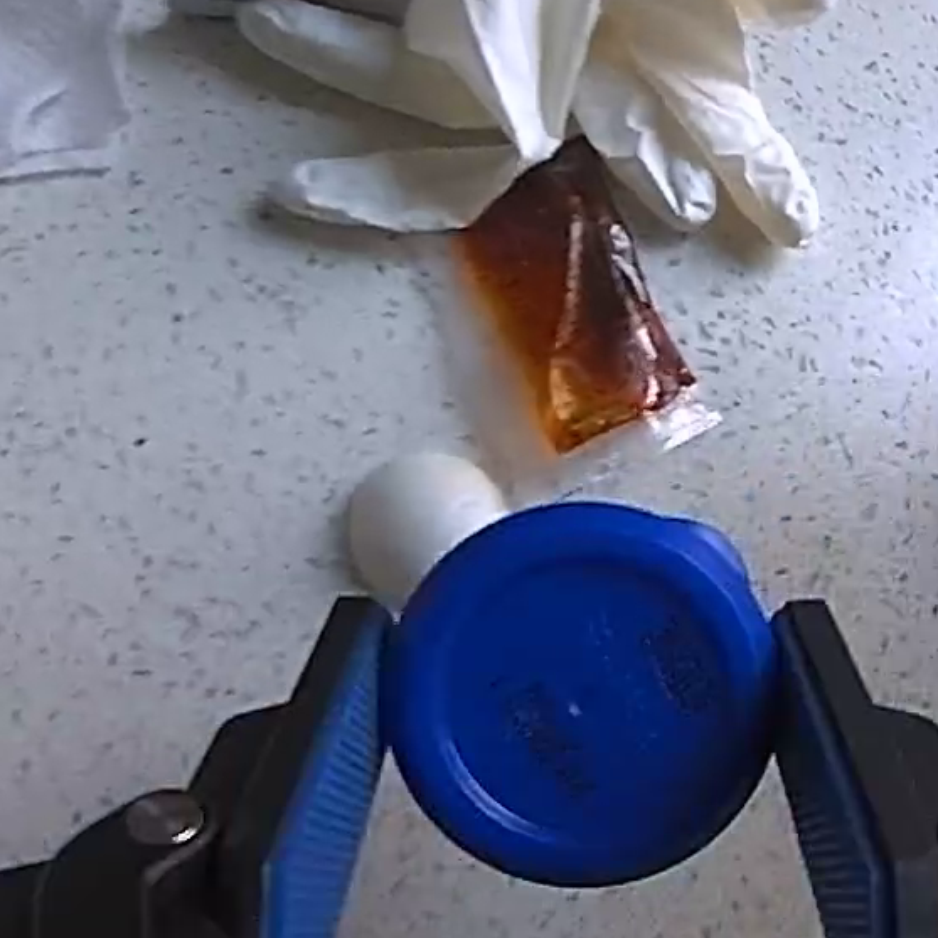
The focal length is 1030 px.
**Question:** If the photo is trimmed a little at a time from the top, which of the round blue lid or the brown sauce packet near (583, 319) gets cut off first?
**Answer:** the brown sauce packet

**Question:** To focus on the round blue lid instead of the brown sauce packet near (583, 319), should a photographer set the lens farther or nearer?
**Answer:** nearer

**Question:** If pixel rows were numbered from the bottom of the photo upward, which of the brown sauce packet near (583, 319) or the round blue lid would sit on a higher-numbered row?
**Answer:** the brown sauce packet

